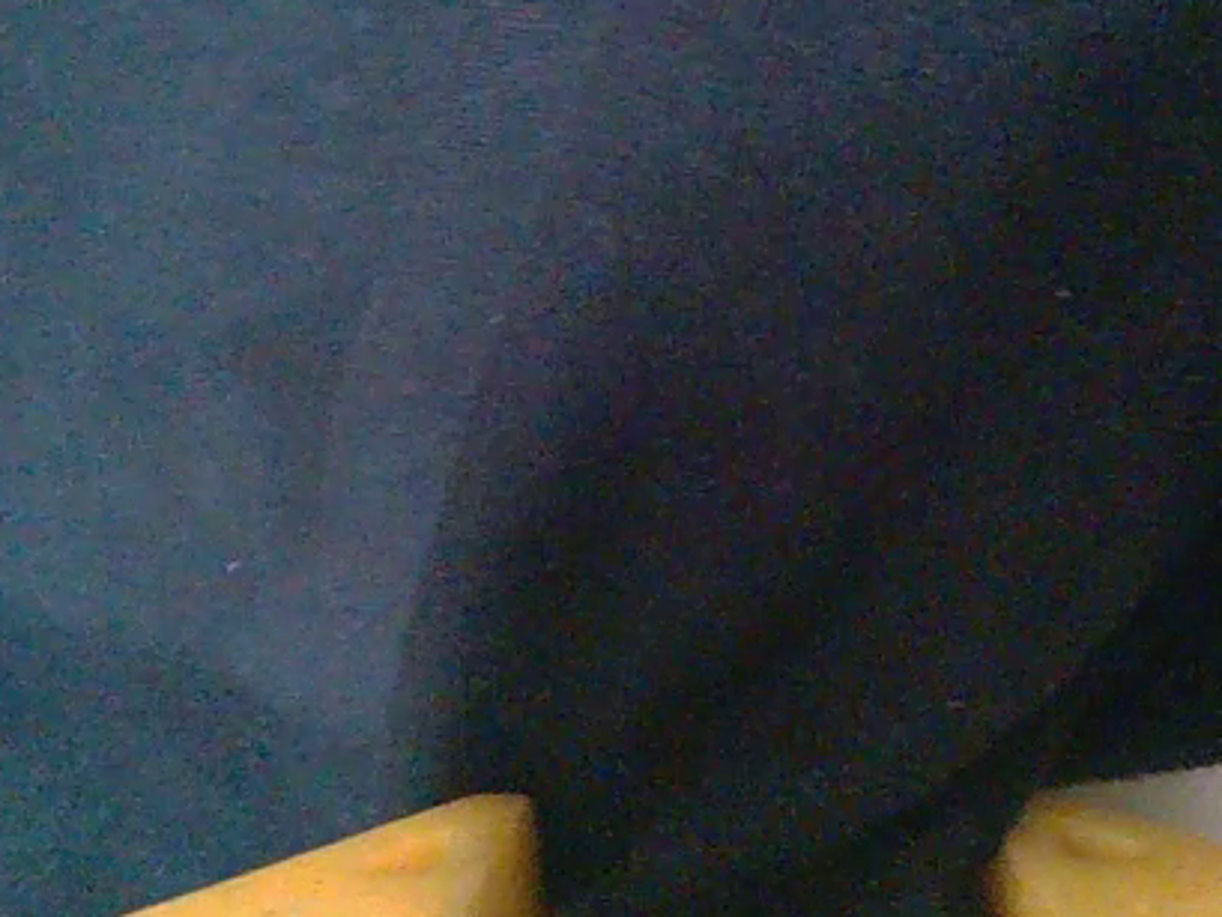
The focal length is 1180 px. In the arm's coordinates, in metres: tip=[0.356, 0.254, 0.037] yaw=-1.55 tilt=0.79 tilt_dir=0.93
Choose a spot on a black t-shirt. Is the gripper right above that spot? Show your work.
Black t-shirt: pixel (661, 288)
Where the gripper would land: (745, 851)
Error right in the image ≈ -0.003 m
Error up in the image ≈ 0.044 m
Image right, in the arm's axes = (cos(yaw), sin(yaw)) = (cos(-1.55), sin(-1.55)) = (0.021, -1.000)
Image up, in the arm's axes = (-sin(yaw), cos(yaw)) = (1.000, 0.021)
Move = error right · image right + error up · image up = -0.003 · (0.021, -1.000) + 0.044 · (1.000, 0.021) = (0.044, 0.004) m
Target = tip + move = (0.356, 0.254) + (0.044, 0.004) = (0.400, 0.258) m
Length of the move = √(0.044² + 0.004²) = 0.044 m
Lined up (within 0.02 m)? 0.044 ≥ 0.02, so no
